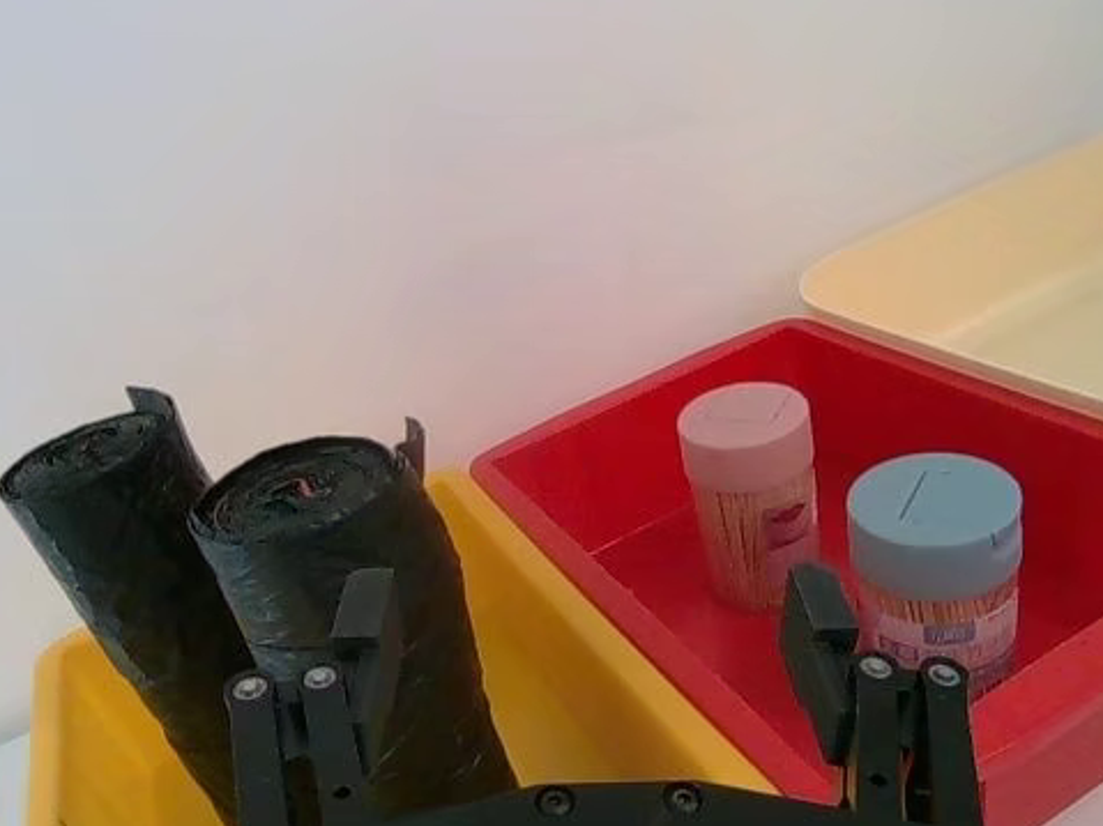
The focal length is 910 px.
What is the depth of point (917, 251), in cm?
49.6
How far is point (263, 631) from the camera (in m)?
0.19
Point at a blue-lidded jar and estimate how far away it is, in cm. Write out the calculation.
Pixel: (933, 564)
Endpoints: (850, 572), (1018, 572)
Apparent span = 1018 − 850 = 168 px
Physical span ≈ 4.8 cm
Distance from the camera = focal length × physical span / apparent span = 910 × 4.8 / 168 = 26.0 cm
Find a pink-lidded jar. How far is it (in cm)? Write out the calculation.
Pixel: (747, 498)
Endpoints: (740, 382), (761, 609)
Apparent span = √((761 − 740)² + (609 − 382)²) = 228 px
Physical span ≈ 9.0 cm
Distance from the camera = focal length × physical span / apparent span = 910 × 9.0 / 228 = 35.9 cm
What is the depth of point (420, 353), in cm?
44.5
